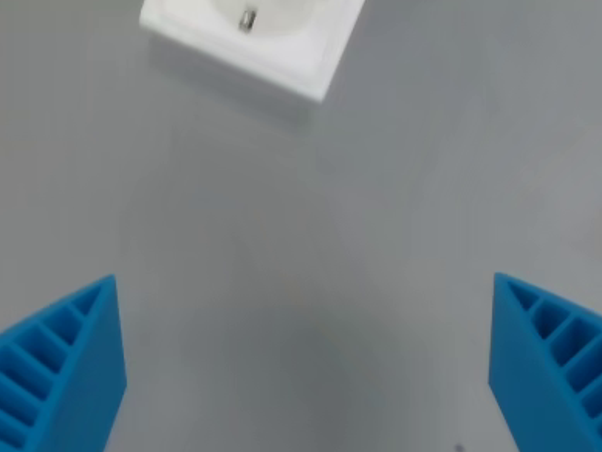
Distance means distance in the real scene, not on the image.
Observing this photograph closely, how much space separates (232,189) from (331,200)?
0.038m

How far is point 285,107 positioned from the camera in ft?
1.134

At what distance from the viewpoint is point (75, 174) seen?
0.354m

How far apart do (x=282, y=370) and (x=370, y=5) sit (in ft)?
0.478

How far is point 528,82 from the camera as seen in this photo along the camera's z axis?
342 millimetres

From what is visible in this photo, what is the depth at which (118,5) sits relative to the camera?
335 mm

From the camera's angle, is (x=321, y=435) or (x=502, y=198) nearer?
(x=502, y=198)

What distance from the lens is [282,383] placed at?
38.1 cm

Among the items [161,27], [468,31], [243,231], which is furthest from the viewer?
[243,231]

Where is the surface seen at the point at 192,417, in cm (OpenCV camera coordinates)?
(-4.5, 7.9, 38.6)

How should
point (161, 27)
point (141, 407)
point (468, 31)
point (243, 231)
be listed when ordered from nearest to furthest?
point (161, 27) < point (468, 31) < point (243, 231) < point (141, 407)

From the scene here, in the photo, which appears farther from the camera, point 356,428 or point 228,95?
point 356,428

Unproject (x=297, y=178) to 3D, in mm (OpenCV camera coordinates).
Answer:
(-1, -18, 354)

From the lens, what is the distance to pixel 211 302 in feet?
1.213

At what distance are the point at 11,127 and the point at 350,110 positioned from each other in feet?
0.406

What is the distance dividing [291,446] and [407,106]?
0.149 meters

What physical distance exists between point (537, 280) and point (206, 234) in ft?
0.426

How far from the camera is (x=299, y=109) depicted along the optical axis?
0.346m

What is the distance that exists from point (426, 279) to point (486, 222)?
0.105 feet

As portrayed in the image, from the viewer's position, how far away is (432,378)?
0.380 m

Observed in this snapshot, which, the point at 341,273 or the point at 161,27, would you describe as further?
the point at 341,273

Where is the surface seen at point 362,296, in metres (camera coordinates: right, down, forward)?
(0.024, 0.028, 0.368)

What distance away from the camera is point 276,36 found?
291 millimetres
